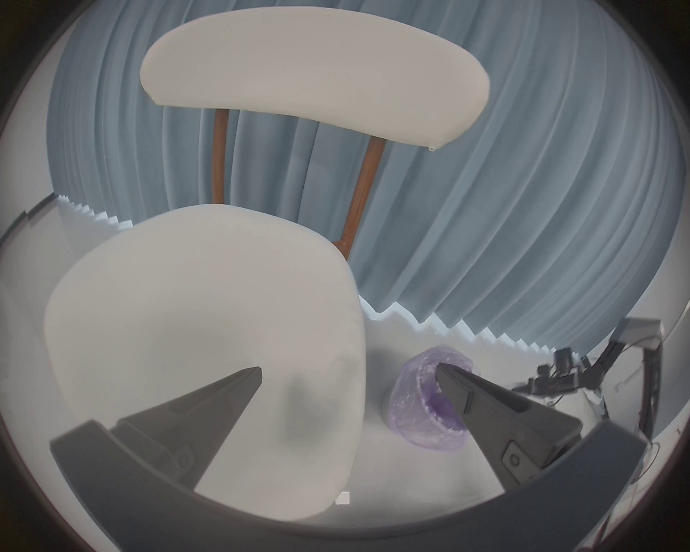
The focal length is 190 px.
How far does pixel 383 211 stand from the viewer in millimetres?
518

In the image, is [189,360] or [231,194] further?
[231,194]

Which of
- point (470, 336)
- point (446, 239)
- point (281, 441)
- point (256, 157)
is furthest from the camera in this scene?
point (470, 336)

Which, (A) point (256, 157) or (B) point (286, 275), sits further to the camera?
(A) point (256, 157)

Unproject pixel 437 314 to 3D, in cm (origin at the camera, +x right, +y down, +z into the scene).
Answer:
(44.5, 18.3, 82.8)

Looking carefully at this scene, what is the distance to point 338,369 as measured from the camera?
15.1 cm

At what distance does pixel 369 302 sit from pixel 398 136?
2.178 ft

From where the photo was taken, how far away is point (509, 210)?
1.408 ft

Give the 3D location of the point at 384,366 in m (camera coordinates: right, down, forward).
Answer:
(0.144, 0.329, 0.631)

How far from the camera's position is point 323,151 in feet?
1.30

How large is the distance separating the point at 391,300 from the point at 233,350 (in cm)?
67.6

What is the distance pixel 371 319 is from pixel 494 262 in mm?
545

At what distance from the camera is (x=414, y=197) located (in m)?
0.52

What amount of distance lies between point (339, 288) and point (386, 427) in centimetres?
53.1

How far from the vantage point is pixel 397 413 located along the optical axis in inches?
12.76

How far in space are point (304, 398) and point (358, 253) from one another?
472 mm

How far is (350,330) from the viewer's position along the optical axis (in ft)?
0.60

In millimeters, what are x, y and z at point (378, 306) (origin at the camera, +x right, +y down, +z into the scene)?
(140, 126, 763)

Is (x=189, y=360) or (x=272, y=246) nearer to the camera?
(x=189, y=360)

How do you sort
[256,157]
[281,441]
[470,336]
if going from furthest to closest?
1. [470,336]
2. [256,157]
3. [281,441]

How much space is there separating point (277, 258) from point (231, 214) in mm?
139

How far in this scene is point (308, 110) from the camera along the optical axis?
213 mm

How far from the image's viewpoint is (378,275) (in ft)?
2.35
